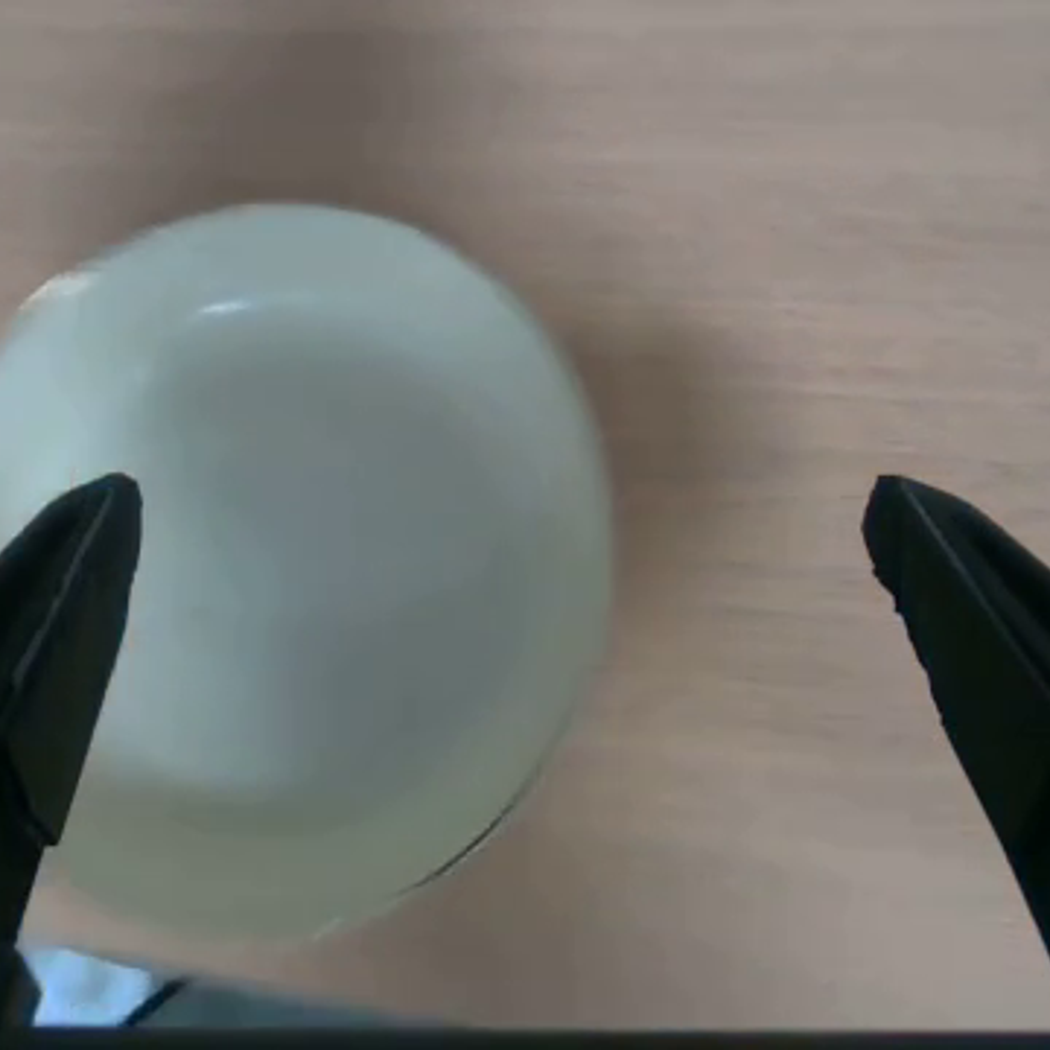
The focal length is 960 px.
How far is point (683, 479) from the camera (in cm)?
21.0
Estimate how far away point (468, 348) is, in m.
0.207
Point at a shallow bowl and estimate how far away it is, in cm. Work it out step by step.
Location: (275, 555)
Edges: (117, 246), (438, 874)
Size in the image = √((438 − 117)² + (874 − 246)²) = 705 px
Actual size ≈ 15.1 cm
Depth = focal length × actual size ÷ size in the image = 960 × 15.1 ÷ 705 = 20.6 cm
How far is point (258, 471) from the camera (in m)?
0.220
